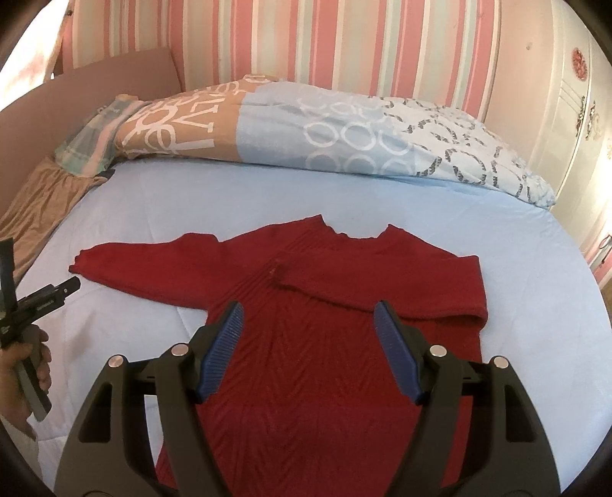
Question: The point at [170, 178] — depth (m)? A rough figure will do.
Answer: 0.59 m

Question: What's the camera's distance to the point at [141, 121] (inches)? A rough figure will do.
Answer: 24 in

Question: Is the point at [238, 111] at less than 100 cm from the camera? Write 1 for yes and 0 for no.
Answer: 1

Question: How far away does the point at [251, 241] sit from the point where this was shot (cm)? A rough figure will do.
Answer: 41 cm

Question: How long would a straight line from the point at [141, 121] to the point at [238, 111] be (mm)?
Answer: 404 mm

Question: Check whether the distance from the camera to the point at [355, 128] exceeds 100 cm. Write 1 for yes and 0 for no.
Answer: 0

